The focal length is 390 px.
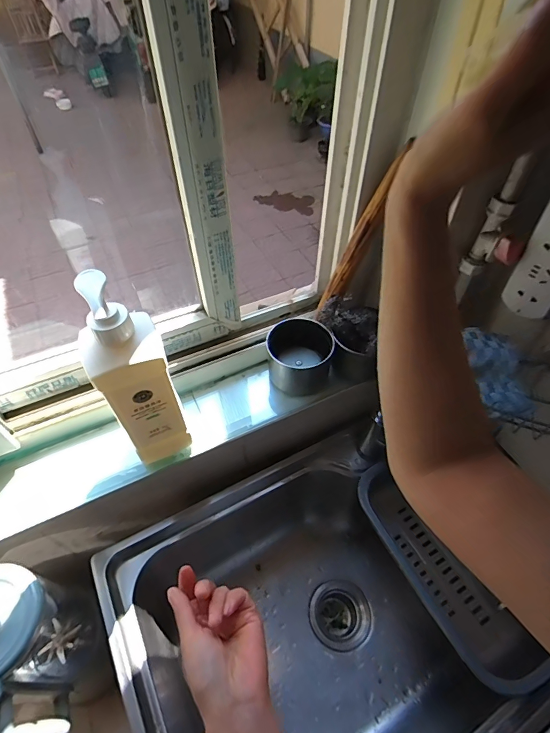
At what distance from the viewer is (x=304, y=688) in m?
0.645

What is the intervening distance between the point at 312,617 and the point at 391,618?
0.458 ft

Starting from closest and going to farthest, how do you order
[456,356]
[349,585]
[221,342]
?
[456,356], [221,342], [349,585]

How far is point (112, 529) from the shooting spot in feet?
2.027

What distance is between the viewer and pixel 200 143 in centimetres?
42.8

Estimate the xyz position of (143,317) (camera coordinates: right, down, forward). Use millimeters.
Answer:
(-145, -54, 431)

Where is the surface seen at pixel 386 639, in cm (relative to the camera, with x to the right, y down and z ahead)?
(19.3, 47.5, 68.4)

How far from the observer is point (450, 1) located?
371 millimetres

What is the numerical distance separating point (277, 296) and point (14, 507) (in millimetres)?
551

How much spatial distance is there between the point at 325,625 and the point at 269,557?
159 millimetres

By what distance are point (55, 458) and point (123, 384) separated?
24.2 centimetres

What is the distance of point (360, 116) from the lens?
1.513ft

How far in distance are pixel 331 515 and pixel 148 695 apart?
0.424 metres

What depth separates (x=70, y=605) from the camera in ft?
1.927

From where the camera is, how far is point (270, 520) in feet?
2.678

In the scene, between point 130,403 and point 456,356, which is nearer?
point 456,356

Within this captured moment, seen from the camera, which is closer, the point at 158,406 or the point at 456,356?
the point at 456,356

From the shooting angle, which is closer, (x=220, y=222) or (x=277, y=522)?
(x=220, y=222)

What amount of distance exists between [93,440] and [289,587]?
1.470ft

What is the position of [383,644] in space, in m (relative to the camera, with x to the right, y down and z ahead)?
(0.188, 0.482, 0.681)

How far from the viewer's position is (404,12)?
0.379m

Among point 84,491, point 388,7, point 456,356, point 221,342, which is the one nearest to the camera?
point 456,356

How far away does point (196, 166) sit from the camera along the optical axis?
44.4 cm
